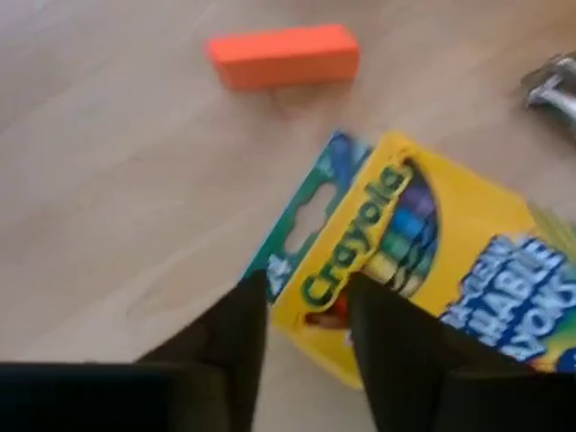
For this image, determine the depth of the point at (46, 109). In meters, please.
Approx. 0.177 meters.
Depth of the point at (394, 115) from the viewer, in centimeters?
Approx. 15.9 centimeters.
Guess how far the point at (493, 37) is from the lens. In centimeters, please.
Approx. 16.2 centimeters.
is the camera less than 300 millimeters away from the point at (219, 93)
Yep.
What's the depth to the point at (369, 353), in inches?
Approx. 3.4 inches.
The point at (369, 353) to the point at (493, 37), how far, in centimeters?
Approx. 14.4 centimeters.
